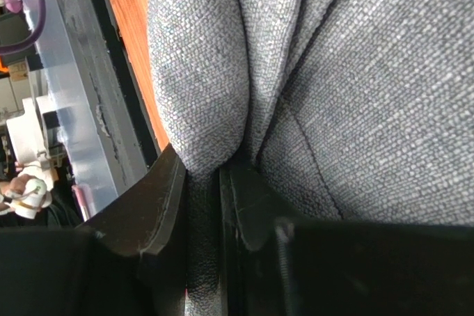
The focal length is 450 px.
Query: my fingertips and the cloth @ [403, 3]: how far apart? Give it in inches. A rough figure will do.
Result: 3 inches
